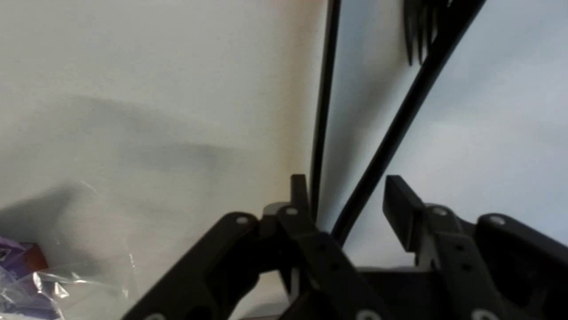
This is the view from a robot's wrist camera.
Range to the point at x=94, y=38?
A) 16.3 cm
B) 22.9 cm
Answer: A)
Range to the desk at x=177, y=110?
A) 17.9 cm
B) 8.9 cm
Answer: A)
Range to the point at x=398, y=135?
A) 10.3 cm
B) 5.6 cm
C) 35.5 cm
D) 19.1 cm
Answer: D)
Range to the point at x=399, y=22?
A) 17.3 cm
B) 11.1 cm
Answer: A)
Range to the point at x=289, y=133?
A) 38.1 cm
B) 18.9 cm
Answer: B)
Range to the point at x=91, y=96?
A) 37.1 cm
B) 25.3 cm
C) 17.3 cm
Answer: C)
